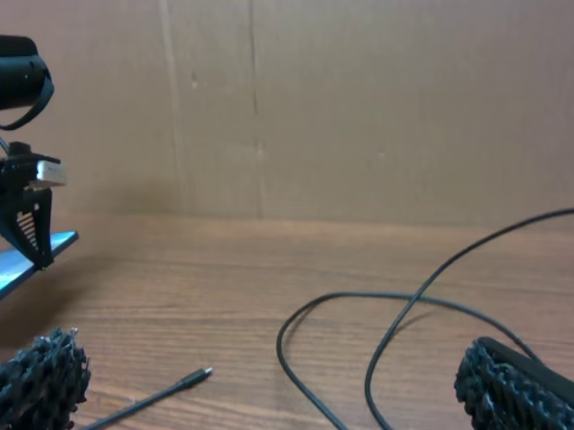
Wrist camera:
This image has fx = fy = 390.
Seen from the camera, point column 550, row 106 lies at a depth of 51.0 cm.
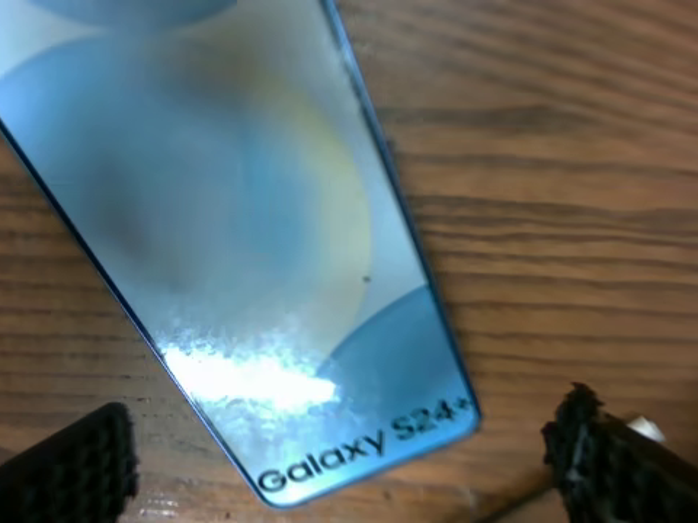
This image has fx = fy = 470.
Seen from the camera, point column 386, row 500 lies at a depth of 16.5 cm.
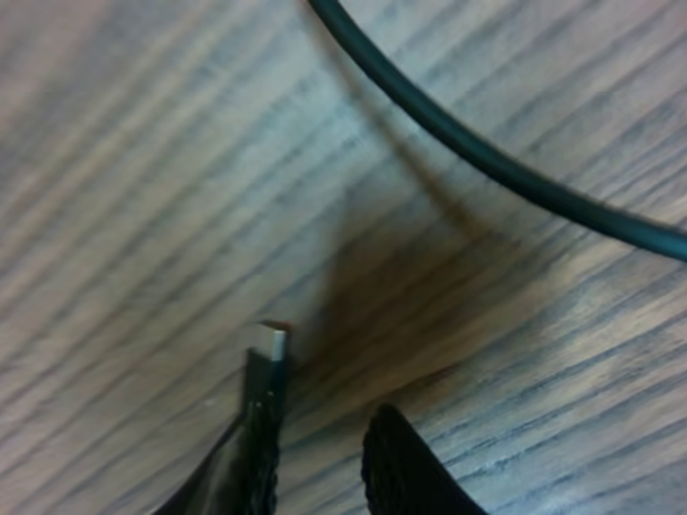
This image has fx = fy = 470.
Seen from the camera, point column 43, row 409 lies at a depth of 11.8 cm.
